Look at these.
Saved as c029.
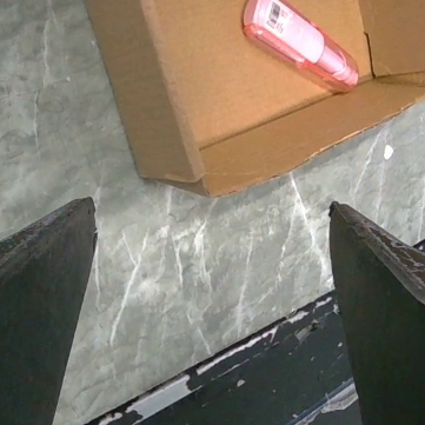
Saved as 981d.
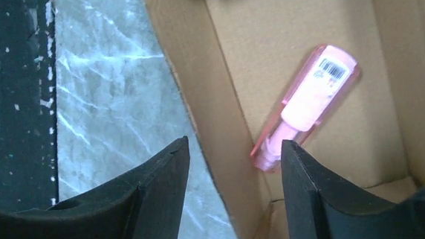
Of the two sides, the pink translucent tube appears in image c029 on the right.
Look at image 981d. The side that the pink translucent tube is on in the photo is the right.
